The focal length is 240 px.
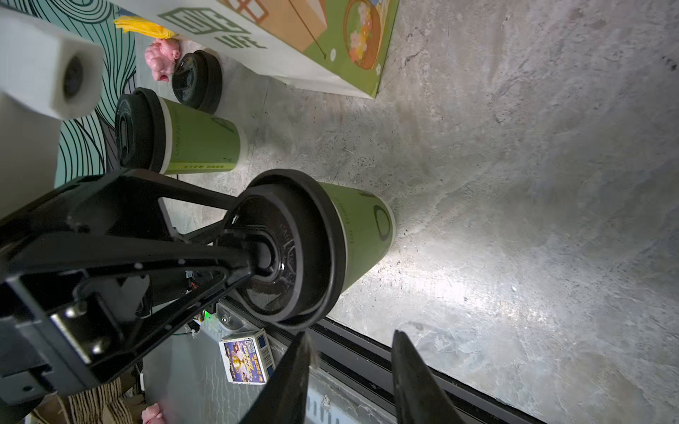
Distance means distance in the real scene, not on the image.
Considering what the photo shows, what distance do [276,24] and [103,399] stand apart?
3.191ft

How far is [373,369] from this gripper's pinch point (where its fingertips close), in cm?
17.5

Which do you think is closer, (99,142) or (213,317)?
(213,317)

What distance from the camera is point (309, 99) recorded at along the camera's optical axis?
26.4 centimetres

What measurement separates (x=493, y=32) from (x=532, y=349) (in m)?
0.209

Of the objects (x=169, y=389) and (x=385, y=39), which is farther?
(x=169, y=389)

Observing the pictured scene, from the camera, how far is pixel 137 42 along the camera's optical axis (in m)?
0.535

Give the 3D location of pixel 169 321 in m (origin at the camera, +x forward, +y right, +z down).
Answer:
(0.119, -0.090, 0.053)

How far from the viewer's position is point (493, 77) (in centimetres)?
16.8

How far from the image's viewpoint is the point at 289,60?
16.3 centimetres

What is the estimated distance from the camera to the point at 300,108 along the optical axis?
0.273 m

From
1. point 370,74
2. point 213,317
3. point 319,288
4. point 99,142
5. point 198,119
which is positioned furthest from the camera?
point 99,142

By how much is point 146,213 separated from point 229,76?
266 mm

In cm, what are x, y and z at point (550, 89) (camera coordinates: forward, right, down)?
(15.2, 12.8, -7.1)

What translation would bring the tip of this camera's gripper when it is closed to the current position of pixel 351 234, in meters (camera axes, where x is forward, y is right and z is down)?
(0.043, 0.002, -0.037)

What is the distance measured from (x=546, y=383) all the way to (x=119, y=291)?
0.257 metres

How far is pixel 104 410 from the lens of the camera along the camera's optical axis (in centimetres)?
60.8

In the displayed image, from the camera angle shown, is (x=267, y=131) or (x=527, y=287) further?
(x=267, y=131)

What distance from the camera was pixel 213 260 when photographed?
0.122 meters

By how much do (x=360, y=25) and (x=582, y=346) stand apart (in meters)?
0.250

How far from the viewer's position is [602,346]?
5.73 inches

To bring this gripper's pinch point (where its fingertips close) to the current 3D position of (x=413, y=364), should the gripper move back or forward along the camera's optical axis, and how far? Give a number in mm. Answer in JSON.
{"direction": "back", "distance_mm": 19}

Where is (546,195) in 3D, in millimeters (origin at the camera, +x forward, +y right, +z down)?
(156, 128, -8)

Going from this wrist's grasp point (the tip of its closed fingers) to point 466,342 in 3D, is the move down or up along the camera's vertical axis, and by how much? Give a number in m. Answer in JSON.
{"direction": "down", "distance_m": 0.049}

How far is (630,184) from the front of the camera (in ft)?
0.443

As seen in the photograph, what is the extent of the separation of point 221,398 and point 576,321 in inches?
19.88

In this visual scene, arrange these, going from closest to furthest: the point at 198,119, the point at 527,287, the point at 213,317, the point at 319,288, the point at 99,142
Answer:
the point at 319,288 → the point at 527,287 → the point at 198,119 → the point at 213,317 → the point at 99,142
